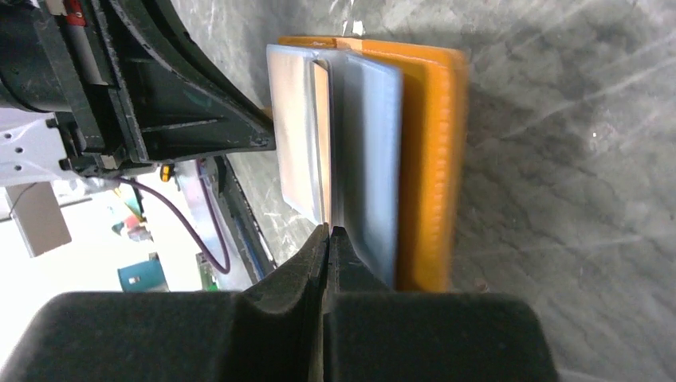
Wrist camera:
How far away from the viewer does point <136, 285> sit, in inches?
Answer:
~100.9 inches.
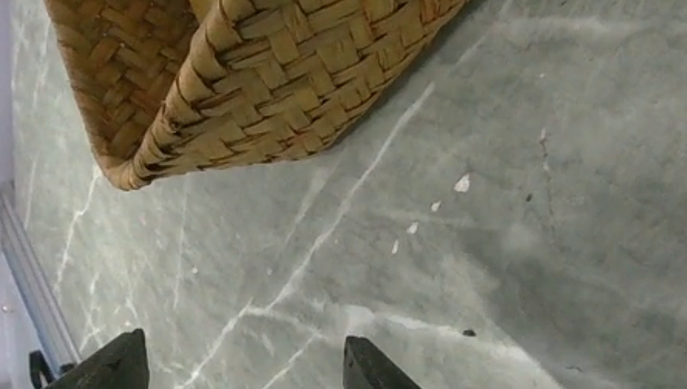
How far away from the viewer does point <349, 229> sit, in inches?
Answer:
~7.7 inches.
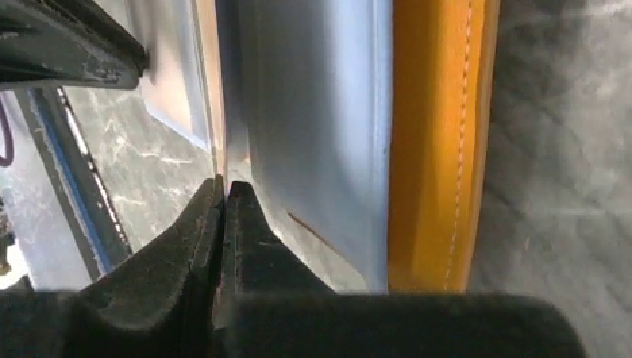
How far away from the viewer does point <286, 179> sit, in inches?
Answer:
~6.2 inches.
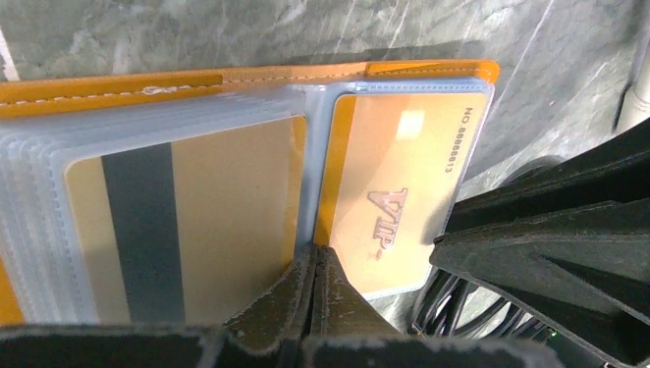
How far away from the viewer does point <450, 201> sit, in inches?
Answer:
~6.3 inches.
